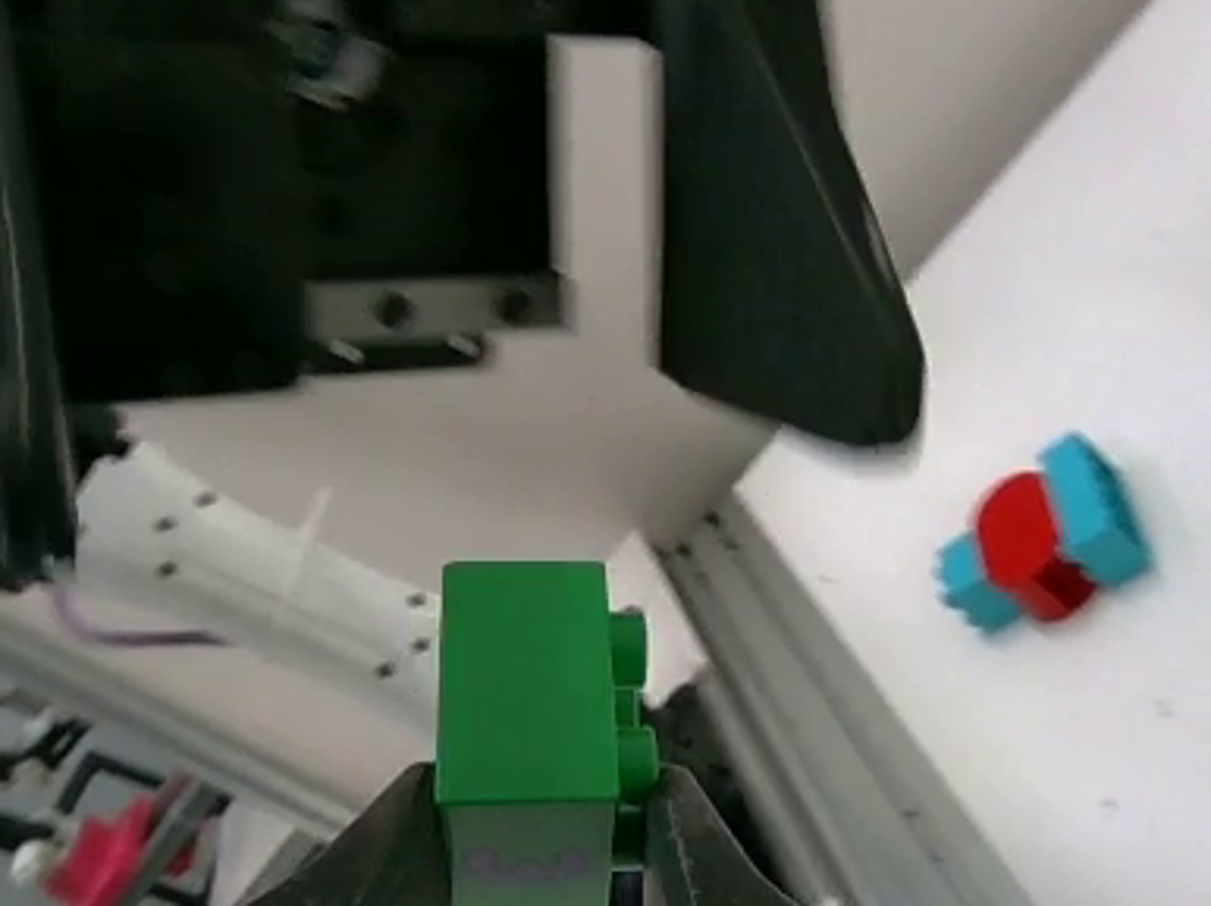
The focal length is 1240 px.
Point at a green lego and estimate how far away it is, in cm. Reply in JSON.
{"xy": [544, 738], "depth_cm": 13.1}
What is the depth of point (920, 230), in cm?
80.6
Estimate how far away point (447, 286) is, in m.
0.198
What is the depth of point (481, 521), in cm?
85.7
